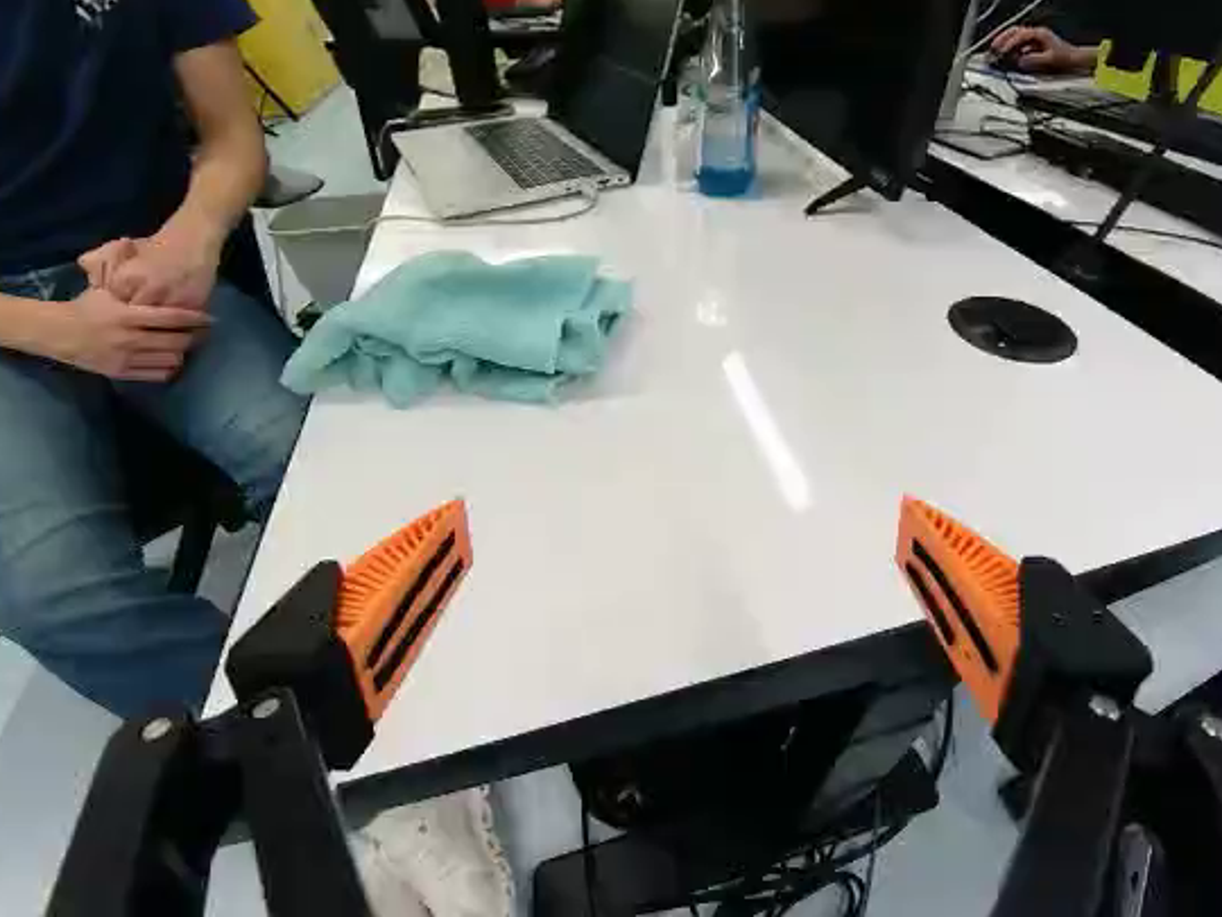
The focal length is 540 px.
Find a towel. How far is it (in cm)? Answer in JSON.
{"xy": [462, 327], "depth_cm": 33.3}
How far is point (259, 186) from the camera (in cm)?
77.4
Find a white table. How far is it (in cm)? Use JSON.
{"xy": [836, 485], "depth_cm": 28.9}
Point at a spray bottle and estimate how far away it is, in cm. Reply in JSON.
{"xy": [723, 44], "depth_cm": 53.0}
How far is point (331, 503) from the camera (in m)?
0.276
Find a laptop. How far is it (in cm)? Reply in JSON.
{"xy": [528, 139], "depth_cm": 72.0}
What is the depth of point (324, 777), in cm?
9.4
